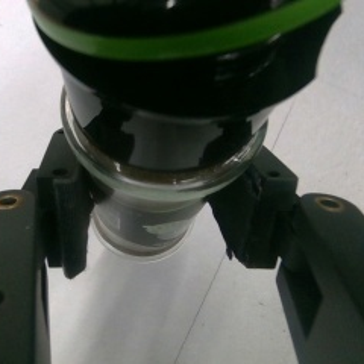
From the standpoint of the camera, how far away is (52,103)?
19.4cm

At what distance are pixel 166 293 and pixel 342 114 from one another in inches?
6.28

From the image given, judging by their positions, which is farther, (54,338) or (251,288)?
(251,288)

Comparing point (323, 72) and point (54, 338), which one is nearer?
point (54, 338)

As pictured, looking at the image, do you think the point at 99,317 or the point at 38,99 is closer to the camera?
the point at 99,317

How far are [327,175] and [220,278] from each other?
0.09 m

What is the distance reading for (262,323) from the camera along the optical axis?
16.7 centimetres

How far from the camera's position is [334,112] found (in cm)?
22.7

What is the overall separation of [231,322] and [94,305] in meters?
0.07

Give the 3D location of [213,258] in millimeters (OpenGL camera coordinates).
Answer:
(15, -40, -175)

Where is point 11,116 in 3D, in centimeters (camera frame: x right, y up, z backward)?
(-10.3, 4.0, -18.6)

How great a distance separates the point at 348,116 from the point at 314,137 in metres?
0.03

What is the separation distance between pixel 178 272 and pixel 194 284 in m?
0.01

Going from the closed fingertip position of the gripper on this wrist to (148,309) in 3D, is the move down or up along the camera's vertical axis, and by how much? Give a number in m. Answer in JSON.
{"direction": "down", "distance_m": 0.067}

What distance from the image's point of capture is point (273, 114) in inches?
8.58

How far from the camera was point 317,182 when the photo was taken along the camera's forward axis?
0.20 m

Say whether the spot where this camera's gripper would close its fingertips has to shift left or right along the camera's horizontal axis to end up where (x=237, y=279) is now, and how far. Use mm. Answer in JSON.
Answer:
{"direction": "right", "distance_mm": 40}

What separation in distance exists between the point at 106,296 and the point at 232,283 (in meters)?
0.06

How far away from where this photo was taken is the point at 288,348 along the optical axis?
164 millimetres

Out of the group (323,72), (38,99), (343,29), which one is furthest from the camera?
(343,29)

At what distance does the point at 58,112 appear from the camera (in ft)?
0.63

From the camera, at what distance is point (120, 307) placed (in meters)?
0.16

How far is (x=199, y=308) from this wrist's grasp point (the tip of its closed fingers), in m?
0.09

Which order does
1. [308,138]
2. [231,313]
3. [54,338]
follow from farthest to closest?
[308,138]
[231,313]
[54,338]

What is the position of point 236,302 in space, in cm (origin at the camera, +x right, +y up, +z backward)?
(2.6, -6.0, -16.8)

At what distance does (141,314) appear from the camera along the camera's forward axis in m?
0.16

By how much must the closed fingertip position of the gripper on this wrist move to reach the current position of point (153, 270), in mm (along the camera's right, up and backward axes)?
(-2, -49, -59)
